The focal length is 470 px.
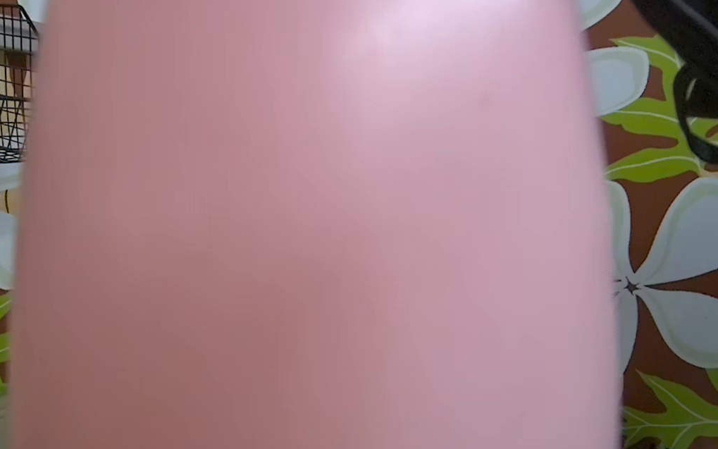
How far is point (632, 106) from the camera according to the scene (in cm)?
57.2

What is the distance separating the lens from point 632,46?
1.851 ft

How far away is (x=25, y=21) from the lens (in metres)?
0.472

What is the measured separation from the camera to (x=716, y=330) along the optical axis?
1.866 ft

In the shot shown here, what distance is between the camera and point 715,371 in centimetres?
57.5

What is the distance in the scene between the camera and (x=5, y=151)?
0.436m

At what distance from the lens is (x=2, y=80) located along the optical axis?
20.05 inches

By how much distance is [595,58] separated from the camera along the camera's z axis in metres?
0.581
